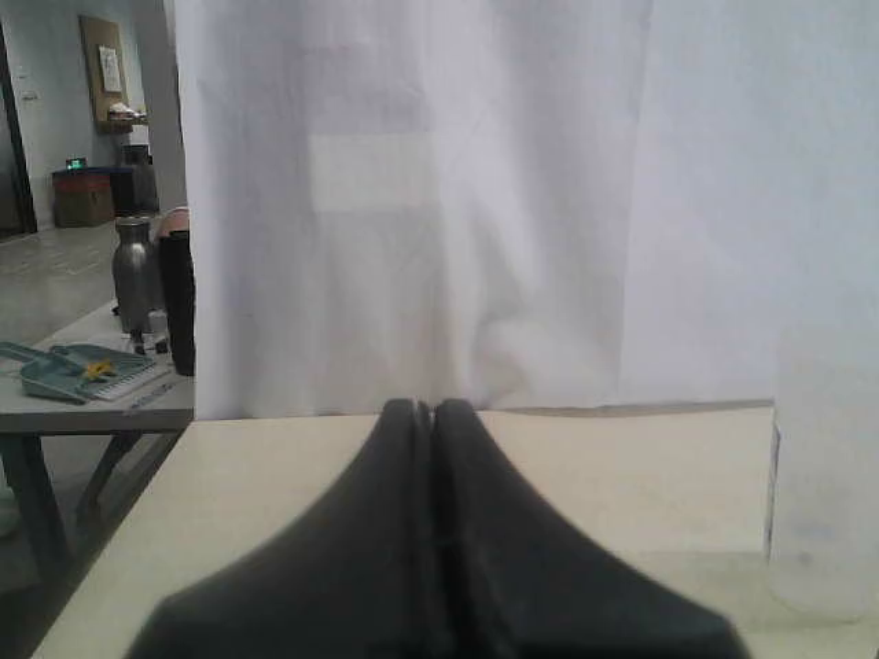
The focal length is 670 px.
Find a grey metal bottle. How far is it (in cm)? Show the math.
Pixel: (135, 264)
Edges: (129, 219), (142, 329)
Size in pixels = √((142 − 129)² + (329 − 219)²) = 111 px
Actual size ≈ 17.0 cm
Distance = focal length × actual size ÷ size in pixels = 670 × 17.0 ÷ 111 = 102.6 cm
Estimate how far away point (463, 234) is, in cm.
66.5
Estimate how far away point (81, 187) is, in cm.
437.6
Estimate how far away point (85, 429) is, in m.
0.77
